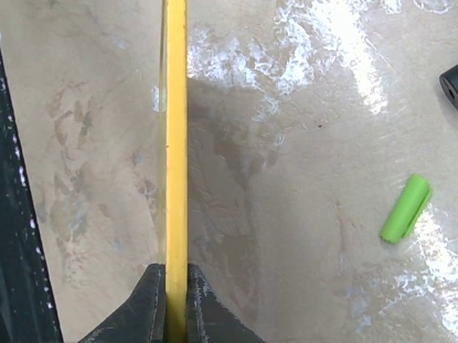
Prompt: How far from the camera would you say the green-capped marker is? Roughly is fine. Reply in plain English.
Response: From the look of it, the green-capped marker is 0.25 m from the camera.

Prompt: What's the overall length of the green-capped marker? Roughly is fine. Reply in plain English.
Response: The physical length of the green-capped marker comes to roughly 0.04 m.

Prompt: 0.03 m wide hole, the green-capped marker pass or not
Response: yes

